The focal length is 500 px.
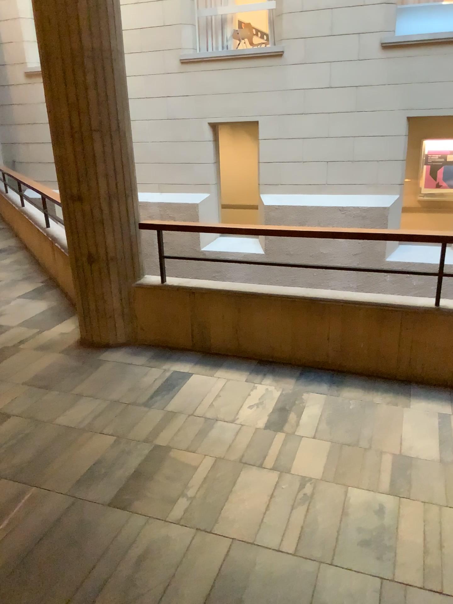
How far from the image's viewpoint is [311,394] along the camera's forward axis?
3043 mm

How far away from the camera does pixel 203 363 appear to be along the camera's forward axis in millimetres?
3469

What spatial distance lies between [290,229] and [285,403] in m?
1.08

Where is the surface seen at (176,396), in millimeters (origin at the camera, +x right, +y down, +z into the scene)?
(-297, 617, 3057)

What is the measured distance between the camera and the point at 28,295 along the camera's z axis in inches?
192

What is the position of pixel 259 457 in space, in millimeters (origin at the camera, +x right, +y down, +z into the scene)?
(168, 803, 2477)

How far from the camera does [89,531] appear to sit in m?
2.06

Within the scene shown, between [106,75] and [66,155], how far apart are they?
0.58 metres

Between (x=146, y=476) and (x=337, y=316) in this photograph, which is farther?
(x=337, y=316)

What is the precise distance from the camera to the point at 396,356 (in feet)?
10.3

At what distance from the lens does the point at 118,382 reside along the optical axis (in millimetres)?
3234

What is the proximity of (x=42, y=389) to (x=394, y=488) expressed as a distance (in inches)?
84.5

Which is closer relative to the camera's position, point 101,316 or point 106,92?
point 106,92

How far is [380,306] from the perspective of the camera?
310 centimetres

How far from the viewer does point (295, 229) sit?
10.3ft

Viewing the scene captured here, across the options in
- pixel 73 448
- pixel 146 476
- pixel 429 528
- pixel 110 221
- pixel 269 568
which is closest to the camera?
pixel 269 568

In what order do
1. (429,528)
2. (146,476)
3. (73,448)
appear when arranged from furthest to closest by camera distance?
(73,448) → (146,476) → (429,528)

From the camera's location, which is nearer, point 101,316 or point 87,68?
point 87,68

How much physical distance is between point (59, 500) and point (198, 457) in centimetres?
67

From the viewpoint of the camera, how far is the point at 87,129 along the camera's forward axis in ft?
10.6

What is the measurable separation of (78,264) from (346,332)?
74.4 inches

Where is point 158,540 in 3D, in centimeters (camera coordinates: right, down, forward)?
(-27, 98, 200)

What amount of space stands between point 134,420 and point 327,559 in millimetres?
1325
